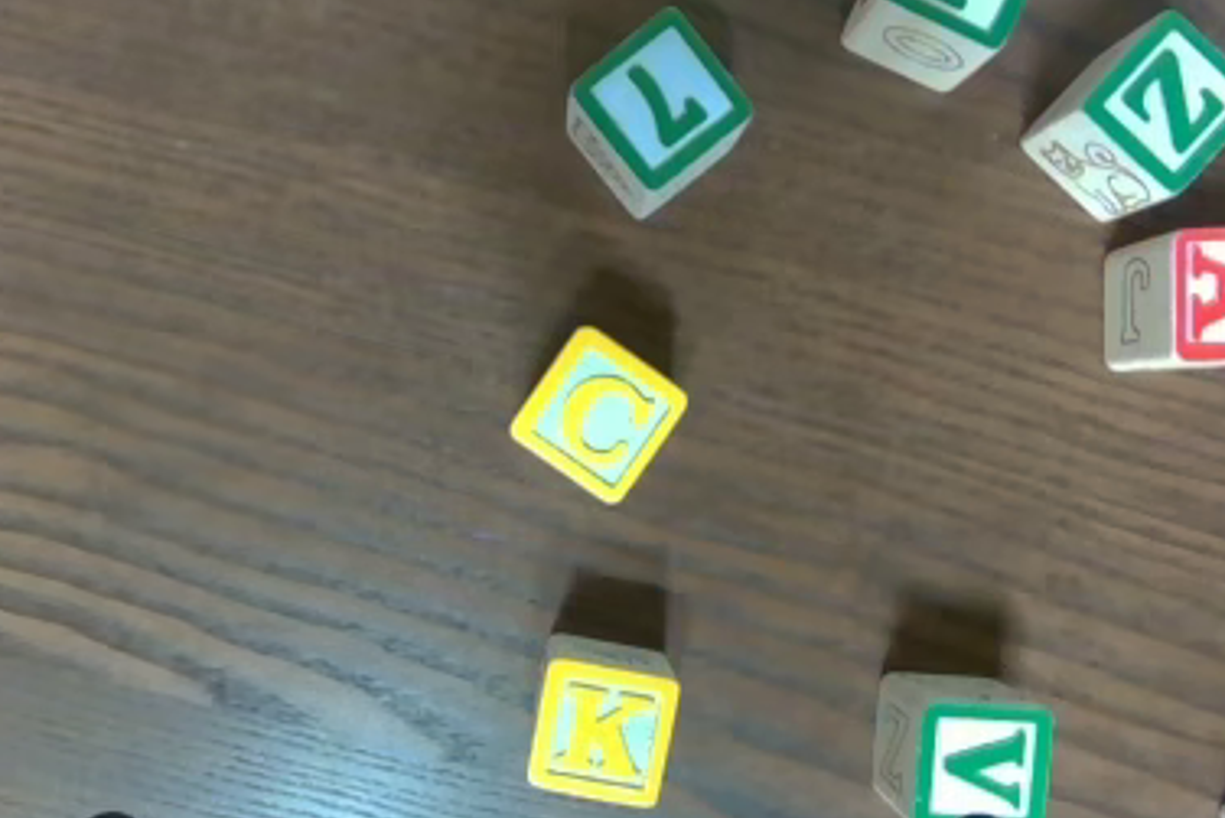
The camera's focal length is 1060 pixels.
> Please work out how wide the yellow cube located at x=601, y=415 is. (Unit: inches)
1.1 in
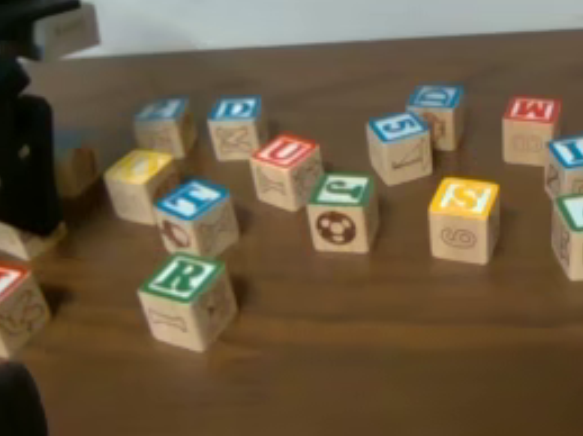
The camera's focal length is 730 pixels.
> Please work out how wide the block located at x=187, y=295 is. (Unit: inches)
1.8 in
